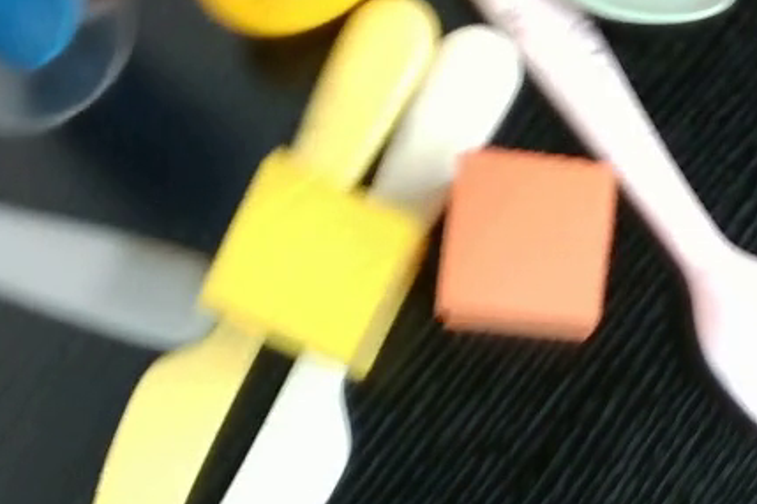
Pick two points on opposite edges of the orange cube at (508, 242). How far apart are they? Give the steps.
Physical size ~ 3.9 cm
Opposite edges: (442, 235), (609, 253)
Size in the image = sqrt((609 - 442)**2 + (253 - 235)**2) = 168 px
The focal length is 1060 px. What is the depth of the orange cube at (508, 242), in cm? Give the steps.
Distance from the camera = focal length * physical size / size in the image = 1060 * 3.9 / 168 = 24.6 cm
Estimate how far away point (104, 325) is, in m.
0.283
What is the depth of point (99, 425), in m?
0.284
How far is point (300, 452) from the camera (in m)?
0.275
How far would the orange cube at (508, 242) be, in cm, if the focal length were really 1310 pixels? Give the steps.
Distance from the camera = focal length * physical size / size in the image = 1310 * 3.9 / 168 = 30.4 cm
